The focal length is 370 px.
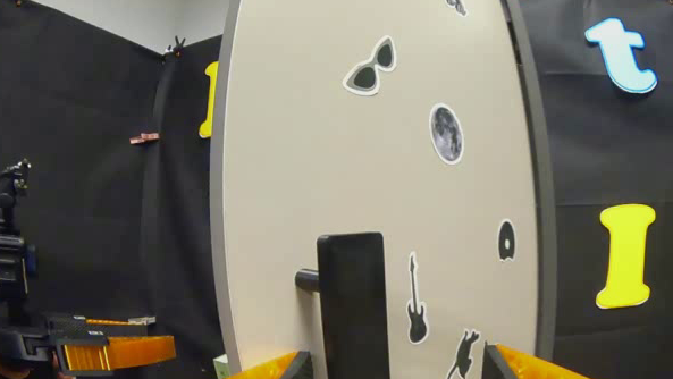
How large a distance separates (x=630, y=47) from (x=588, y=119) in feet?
0.935

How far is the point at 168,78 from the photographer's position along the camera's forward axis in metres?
1.140

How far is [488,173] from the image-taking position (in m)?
0.275

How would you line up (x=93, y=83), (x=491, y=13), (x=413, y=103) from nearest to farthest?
(x=413, y=103) < (x=491, y=13) < (x=93, y=83)

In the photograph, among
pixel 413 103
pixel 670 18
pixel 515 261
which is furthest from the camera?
pixel 670 18

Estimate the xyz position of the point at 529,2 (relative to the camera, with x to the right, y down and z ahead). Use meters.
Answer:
(0.505, -0.585, 0.764)

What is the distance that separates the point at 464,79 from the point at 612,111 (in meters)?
0.685

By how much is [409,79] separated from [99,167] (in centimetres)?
105.3

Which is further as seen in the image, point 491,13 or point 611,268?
point 611,268

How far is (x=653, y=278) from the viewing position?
603mm

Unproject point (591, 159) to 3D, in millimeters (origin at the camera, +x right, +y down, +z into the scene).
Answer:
(586, -81, 687)

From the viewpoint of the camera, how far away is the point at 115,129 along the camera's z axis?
99.5cm

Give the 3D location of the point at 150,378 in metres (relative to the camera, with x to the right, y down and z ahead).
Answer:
(-0.630, 0.681, 0.918)

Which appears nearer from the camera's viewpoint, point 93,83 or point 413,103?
point 413,103

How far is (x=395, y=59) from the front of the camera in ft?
0.695

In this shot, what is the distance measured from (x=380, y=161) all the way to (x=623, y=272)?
82.6 centimetres

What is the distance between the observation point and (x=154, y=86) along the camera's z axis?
1.157m

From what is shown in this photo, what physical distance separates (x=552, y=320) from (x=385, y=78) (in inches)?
13.23

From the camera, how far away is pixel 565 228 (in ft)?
2.325

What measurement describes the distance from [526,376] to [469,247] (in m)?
0.147

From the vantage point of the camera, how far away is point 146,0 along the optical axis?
1.333 meters

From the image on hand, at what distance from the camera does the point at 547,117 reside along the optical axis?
28.82 inches
